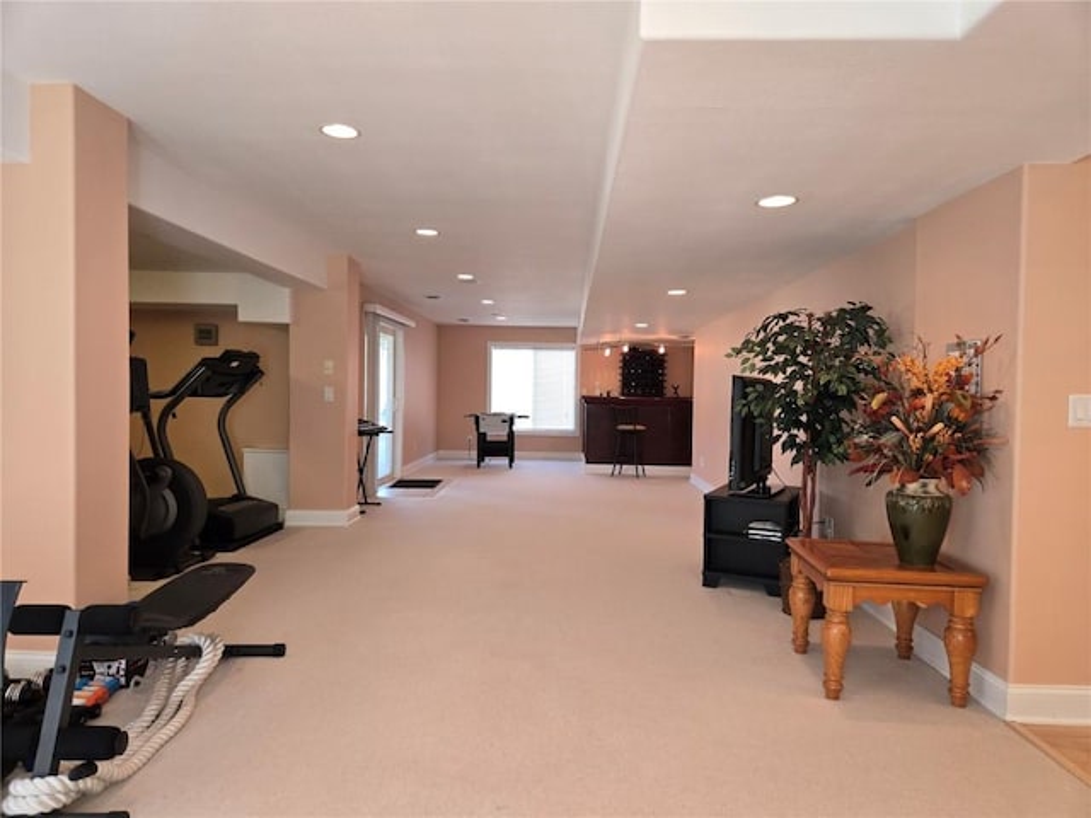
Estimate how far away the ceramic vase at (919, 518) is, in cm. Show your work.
Endpoints: (920, 479), (920, 569)
Actual span ≈ 34.4 cm
Span in pixels = 569 - 479 = 90 px
Focal length ≈ 660 px
Depth = focal length * actual span / span in pixels = 660 * 34.4 / 90 = 252.3 cm
